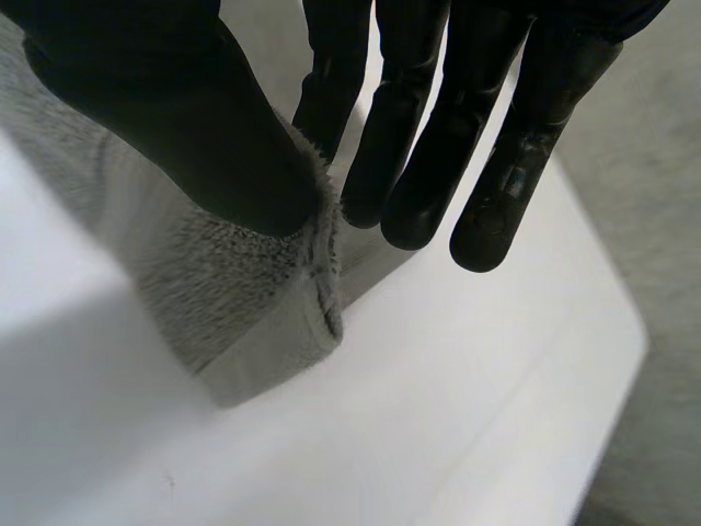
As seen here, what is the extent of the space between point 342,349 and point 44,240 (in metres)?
0.185

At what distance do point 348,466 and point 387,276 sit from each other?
140 millimetres

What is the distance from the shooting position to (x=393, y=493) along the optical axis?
29.0 centimetres

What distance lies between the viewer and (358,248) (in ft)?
1.093

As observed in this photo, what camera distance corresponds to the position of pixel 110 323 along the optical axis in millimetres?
225

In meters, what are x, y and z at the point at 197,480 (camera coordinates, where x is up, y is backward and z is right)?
(-0.117, -0.226, -0.079)

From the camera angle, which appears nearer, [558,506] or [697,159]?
[558,506]

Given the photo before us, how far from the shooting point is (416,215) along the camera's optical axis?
127 millimetres

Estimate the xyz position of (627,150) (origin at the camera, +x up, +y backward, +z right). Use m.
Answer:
(0.149, -0.585, 0.384)

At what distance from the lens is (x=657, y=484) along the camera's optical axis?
699 mm

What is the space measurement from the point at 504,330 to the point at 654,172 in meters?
0.356

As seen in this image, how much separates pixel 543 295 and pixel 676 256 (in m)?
0.259

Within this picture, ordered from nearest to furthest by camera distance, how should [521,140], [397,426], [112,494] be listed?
[521,140]
[112,494]
[397,426]

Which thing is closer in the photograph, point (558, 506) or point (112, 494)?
point (112, 494)

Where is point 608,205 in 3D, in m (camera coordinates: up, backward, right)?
(0.078, -0.623, 0.381)

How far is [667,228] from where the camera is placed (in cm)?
58.1

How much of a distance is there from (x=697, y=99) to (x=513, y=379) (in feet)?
1.394

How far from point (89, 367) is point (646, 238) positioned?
679 millimetres

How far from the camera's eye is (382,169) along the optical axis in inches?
5.62

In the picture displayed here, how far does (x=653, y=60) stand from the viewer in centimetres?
53.5

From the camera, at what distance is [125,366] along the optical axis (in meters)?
0.223

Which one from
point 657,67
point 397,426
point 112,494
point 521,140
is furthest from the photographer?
point 657,67

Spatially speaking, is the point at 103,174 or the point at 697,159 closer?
the point at 103,174
